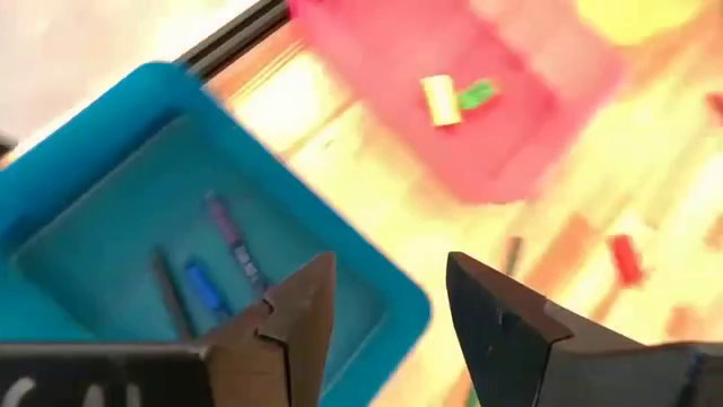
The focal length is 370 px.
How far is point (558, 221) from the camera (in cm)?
35.7
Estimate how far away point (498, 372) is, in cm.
7.5
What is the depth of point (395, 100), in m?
0.30
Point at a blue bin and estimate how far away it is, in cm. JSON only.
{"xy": [104, 190], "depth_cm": 27.6}
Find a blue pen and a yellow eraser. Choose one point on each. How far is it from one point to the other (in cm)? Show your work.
Blue pen: pixel (207, 289), depth: about 27.4 cm
Yellow eraser: pixel (437, 85), depth: about 34.8 cm
Gap in the image plane: about 25.9 cm
Depth gap = 34.8 - 27.4 = 7.4 cm
Total distance = sqrt(gap in the image plane^2 + depth gap^2) = sqrt(25.9^2 + 7.4^2) = 26.9 cm
